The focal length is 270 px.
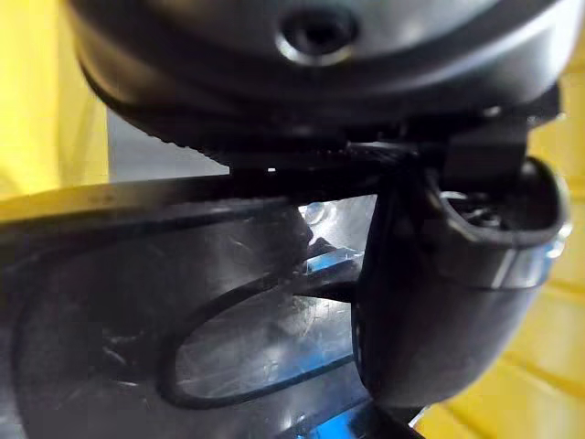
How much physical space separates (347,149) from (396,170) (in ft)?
0.041

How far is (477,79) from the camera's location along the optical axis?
4.6 cm

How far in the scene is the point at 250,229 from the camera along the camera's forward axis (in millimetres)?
81

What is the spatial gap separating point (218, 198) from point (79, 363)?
57mm

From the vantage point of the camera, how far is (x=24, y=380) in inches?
2.66

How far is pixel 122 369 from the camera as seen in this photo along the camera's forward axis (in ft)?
0.256

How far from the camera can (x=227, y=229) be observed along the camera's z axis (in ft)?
0.248

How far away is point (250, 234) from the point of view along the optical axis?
0.082 metres

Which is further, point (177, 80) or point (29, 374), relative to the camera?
point (29, 374)

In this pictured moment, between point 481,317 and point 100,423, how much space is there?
0.123m

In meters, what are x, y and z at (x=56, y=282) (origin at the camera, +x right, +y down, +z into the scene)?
(-0.057, 0.011, 0.062)

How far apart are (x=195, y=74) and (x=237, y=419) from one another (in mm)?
131

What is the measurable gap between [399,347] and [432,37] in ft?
0.209

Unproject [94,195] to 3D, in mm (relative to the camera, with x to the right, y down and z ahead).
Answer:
(-51, -10, 66)

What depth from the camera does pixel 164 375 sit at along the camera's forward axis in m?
0.089

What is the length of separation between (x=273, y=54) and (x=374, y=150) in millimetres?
30

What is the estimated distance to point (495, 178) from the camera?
0.172 ft

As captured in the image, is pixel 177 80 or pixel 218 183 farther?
pixel 218 183

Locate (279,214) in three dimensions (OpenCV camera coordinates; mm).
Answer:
(-8, -6, 82)

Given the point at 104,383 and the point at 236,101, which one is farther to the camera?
the point at 104,383

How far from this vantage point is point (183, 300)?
8.1 cm
